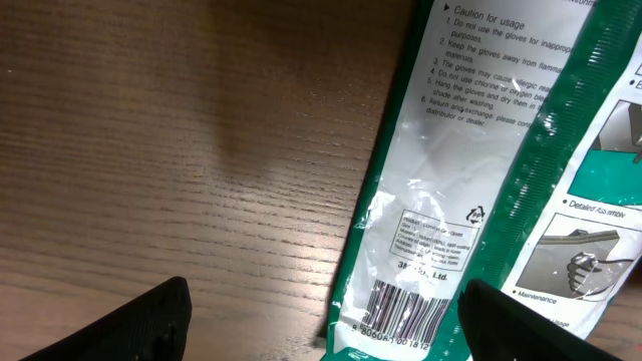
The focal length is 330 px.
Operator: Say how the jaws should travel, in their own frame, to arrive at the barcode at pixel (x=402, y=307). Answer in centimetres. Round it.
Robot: 4 centimetres to the right, 5 centimetres down, 4 centimetres forward
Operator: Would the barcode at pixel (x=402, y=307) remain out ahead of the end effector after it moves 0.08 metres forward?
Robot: no
